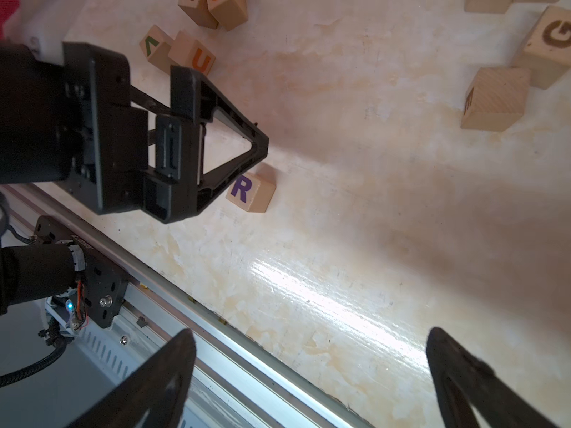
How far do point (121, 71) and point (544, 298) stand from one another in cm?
27.6

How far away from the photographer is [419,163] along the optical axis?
0.621 feet

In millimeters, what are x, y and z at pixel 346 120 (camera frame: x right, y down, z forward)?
(57, -82, 217)

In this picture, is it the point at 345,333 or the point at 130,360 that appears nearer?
the point at 345,333

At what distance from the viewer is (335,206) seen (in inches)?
8.54

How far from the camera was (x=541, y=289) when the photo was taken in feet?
0.501

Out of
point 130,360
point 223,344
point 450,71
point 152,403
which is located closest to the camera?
point 152,403

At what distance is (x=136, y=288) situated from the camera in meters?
0.317

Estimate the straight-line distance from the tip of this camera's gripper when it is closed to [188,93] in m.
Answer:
0.112

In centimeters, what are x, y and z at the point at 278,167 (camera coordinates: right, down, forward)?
(-0.6, -4.5, 24.3)

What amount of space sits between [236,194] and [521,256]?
230mm

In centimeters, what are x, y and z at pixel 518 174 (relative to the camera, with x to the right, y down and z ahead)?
(17.3, -2.7, 16.1)

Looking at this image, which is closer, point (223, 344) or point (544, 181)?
point (544, 181)

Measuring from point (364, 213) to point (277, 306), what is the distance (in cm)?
11.8

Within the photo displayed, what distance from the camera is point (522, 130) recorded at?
0.161 meters

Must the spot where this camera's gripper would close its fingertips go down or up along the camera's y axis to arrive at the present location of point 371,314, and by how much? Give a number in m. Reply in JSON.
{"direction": "down", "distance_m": 0.031}

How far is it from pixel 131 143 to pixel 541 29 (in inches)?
9.78

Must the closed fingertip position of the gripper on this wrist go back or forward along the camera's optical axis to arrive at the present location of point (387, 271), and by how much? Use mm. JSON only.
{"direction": "forward", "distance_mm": 100}

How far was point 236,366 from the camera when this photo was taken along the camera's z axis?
25.2cm

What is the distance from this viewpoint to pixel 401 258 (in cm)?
19.2

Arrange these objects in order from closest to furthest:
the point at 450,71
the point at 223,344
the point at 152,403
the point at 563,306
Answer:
the point at 152,403
the point at 563,306
the point at 450,71
the point at 223,344

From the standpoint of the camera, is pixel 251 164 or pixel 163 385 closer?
pixel 163 385

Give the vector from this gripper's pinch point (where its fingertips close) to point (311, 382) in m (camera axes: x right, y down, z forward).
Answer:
(0.015, 0.093, 0.123)

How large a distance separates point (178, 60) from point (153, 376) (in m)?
0.283

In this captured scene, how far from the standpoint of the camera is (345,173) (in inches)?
8.44

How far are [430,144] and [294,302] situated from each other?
177mm

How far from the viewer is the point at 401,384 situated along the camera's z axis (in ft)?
0.616
